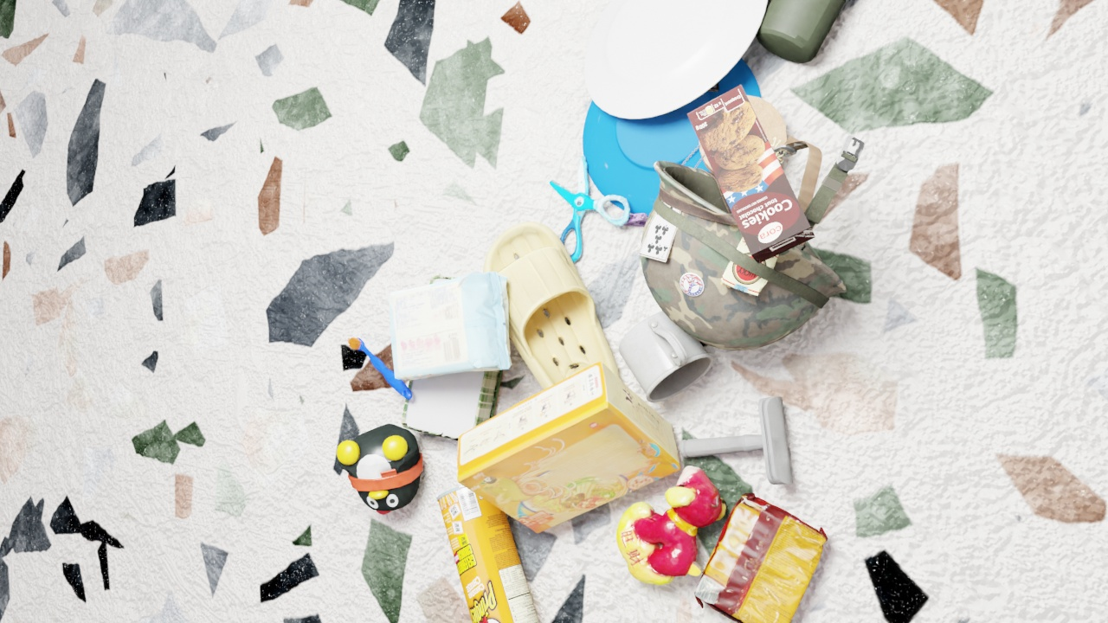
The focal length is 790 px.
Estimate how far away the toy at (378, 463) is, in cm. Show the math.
Edges: (334, 467), (424, 467)
Real size ≈ 11.4 cm
Size in pixels = 424 − 334 = 90 px
Distance from the camera = focal length × real size / size in pixels = 790 × 11.4 / 90 = 100.1 cm
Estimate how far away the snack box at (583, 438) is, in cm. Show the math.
Edges: (464, 486), (648, 403)
Real size ≈ 22.0 cm
Size in pixels = √((648 − 464)² + (486 − 403)²) = 202 px
Distance from the camera = focal length × real size / size in pixels = 790 × 22.0 / 202 = 86.0 cm
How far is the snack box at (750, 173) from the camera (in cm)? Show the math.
Edges: (712, 99), (785, 250)
Real size ≈ 14.2 cm
Size in pixels = √((785 − 712)² + (250 − 99)²) = 168 px
Distance from the camera = focal length × real size / size in pixels = 790 × 14.2 / 168 = 66.8 cm
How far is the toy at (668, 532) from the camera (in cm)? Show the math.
Edges: (627, 567), (722, 500)
Real size ≈ 12.3 cm
Size in pixels = √((722 − 627)² + (567 − 500)²) = 116 px
Distance from the camera = focal length × real size / size in pixels = 790 × 12.3 / 116 = 83.8 cm
